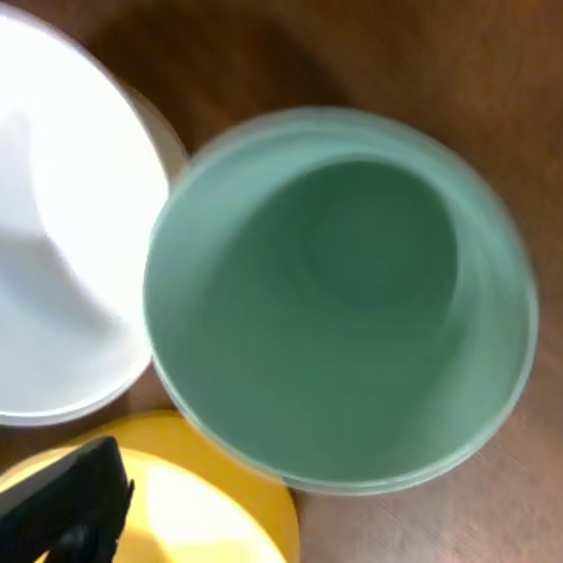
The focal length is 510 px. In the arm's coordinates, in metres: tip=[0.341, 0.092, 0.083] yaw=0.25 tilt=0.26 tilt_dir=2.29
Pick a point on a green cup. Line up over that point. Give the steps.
Green cup: at (341, 291)
Where the gripper would land: (374, 374)
Gap right in the image ≈ -0.016 m
Gap up in the image ≈ 0.011 m
Image right, in the arm's axes = (cos(yaw), sin(yaw)) = (cos(0.25), sin(0.25)) = (0.969, 0.247)
Image up, in the arm's axes = (-sin(yaw), cos(yaw)) = (-0.247, 0.969)
Move = gap right × image right + gap up × image up = -0.016 × (0.969, 0.247) + 0.011 × (-0.247, 0.969) = (-0.018, 0.007) m
Target = tip + move = (0.341, 0.092) + (-0.018, 0.007) = (0.323, 0.099) m
Distance to move = √((-0.018)² + 0.007²) = 0.019 m
Lined up before moving (within 0.02 m)? 0.019 < 0.02, so yes
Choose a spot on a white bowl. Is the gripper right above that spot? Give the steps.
White bowl: at (14, 186)
Where the gripper would land: (374, 374)
Gap right in the image ≈ -0.141 m
Gap up in the image ≈ 0.047 m
Image right, in the arm's axes = (cos(yaw), sin(yaw)) = (cos(0.25), sin(0.25)) = (0.969, 0.247)
Image up, in the arm's axes = (-sin(yaw), cos(yaw)) = (-0.247, 0.969)
Move = gap right × image right + gap up × image up = -0.141 × (0.969, 0.247) + 0.047 × (-0.247, 0.969) = (-0.148, 0.011) m
Target = tip + move = (0.341, 0.092) + (-0.148, 0.011) = (0.193, 0.103) m
Distance to move = √((-0.148)² + 0.011²) = 0.148 m
Lined up (within 0.02 m)? 0.148 ≥ 0.02, so no
